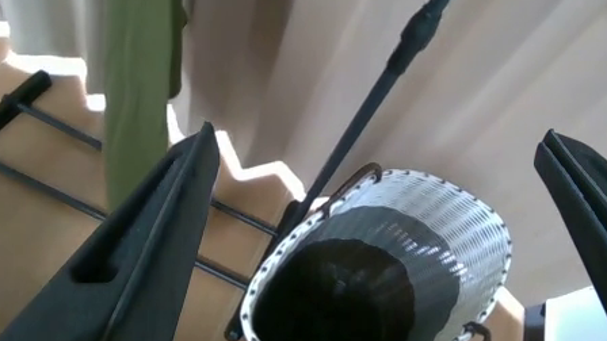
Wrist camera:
How far apart are the spot at pixel (x=60, y=206) and the spot at pixel (x=294, y=317) in real space, point to point, in centimeters? Round it. Don't use digits. Answer: Fifty-eight centimetres.
How much is the distance from the spot at pixel (x=18, y=95) to the spot at pixel (x=191, y=85), in centimeters? Round it. Don't use digits. Answer: Thirty-nine centimetres.
Please compute the straight-line distance between the spot at pixel (x=8, y=272) and the spot at pixel (x=260, y=25). I need it in centimeters. Round it. Don't use digits. Answer: Seventy-one centimetres.
Depth of the spot at pixel (x=60, y=206) from the viewer, in centimeters? Round it. Don't use digits. Answer: One hundred two centimetres.
Checking: how far is the spot at pixel (x=260, y=25) from my camera right now, in centimeters? Round it. Don't use digits. Answer: Ninety centimetres.
Check which of the spot at pixel (x=90, y=107) and the spot at pixel (x=8, y=272) is farther from the camera. Answer: The spot at pixel (x=90, y=107).
please estimate depth for the spot at pixel (x=191, y=85)
I need it in centimeters. Round it. Don't use digits. Answer: One hundred eleven centimetres.
Tell me how far into the scene the spot at pixel (x=294, y=317) sits, measured from the camera. I need it in centimeters. Round it. Don't use digits. Answer: One hundred six centimetres.
